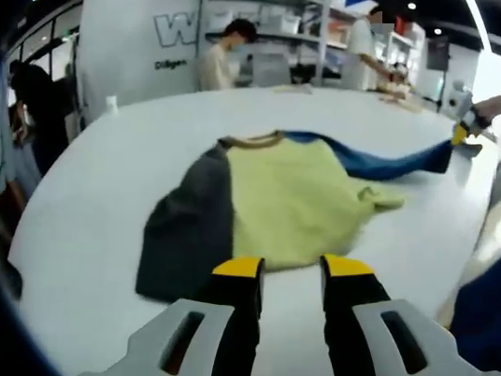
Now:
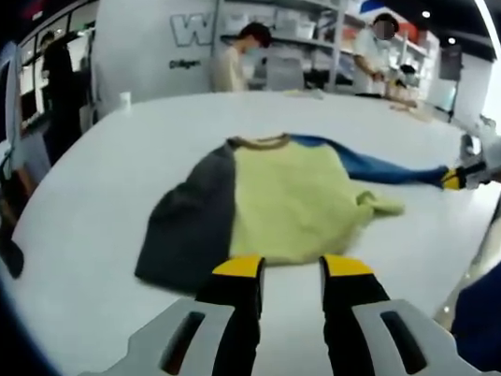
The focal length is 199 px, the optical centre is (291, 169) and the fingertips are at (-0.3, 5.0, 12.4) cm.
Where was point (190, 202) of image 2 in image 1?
[186, 209]
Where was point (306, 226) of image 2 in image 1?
[309, 227]
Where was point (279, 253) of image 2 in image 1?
[282, 255]
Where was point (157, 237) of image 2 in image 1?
[155, 248]
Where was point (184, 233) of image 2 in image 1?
[183, 242]
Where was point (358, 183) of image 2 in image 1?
[356, 180]
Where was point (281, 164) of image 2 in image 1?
[277, 162]
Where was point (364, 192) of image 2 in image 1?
[364, 188]
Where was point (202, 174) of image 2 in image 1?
[196, 178]
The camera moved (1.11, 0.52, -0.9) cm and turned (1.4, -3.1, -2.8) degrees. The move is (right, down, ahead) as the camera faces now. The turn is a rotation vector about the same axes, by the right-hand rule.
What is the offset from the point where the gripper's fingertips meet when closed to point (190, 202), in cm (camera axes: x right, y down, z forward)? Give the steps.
Same point in image 1: (186, 209)
Lens distortion: too large to triangulate
Depth: about 23.9 cm
Right of the camera: about -13.6 cm
Down from the camera: about 4.4 cm
From the fingertips = (right, down, depth) - fingertips = (-13.6, 4.4, 23.9) - (-0.3, 5.0, 12.4) = (-13.3, -0.6, 11.5) cm
Would the fingertips close on that exact spot? no
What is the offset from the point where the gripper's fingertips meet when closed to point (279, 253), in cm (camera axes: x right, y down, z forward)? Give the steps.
Same point in image 1: (282, 255)
Lens distortion: too large to triangulate
Depth: about 20.3 cm
Right of the camera: about -1.4 cm
Down from the camera: about 9.1 cm
From the fingertips = (right, down, depth) - fingertips = (-1.4, 9.1, 20.3) - (-0.3, 5.0, 12.4) = (-1.1, 4.1, 7.9) cm
Would the fingertips close on that exact spot? no
